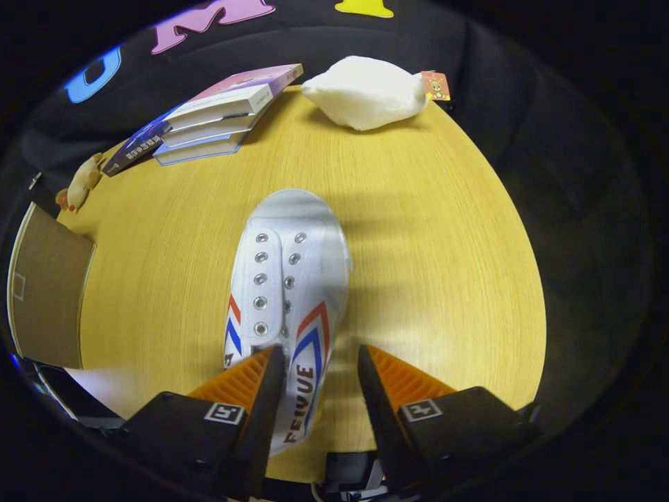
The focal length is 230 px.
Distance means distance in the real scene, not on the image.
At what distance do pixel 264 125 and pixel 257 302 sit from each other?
352 millimetres

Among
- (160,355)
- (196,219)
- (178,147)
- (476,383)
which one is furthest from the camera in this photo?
(178,147)

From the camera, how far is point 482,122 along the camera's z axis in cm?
48.7

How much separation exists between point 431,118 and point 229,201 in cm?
36.6

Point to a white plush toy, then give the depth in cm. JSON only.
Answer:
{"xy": [366, 91], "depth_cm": 20.8}

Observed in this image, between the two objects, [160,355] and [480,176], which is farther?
[480,176]

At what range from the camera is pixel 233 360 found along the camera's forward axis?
0.125 meters

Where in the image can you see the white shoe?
(288,293)

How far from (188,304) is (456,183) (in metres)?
0.326

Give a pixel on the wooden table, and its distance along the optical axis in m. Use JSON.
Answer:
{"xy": [428, 244], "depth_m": 0.197}

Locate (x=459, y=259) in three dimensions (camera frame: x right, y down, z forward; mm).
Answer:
(115, 7, 188)

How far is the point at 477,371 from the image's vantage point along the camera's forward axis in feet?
0.451

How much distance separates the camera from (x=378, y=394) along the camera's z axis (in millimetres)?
84

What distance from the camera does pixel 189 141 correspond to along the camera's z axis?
261 mm

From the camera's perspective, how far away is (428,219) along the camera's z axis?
21.0 cm

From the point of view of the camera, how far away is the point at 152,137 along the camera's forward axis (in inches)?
10.26

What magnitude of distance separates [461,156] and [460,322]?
249mm

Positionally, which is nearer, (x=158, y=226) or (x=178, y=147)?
(x=158, y=226)

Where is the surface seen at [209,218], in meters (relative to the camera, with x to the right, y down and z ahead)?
(-0.142, -0.044, 0.232)

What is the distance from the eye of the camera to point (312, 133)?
29.6 centimetres
